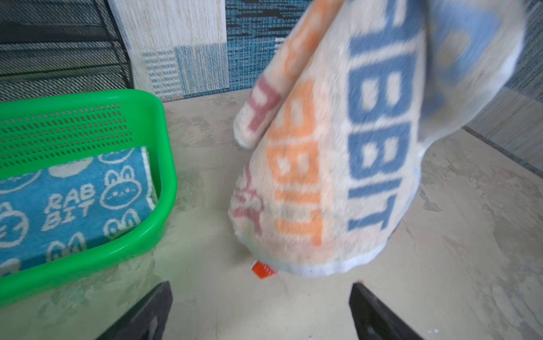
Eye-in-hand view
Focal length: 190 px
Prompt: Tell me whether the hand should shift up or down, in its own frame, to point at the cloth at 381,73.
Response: up

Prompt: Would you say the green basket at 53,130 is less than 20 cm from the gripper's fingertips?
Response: nope

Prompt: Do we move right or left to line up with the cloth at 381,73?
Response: right

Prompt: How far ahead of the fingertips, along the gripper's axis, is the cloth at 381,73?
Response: 6 cm

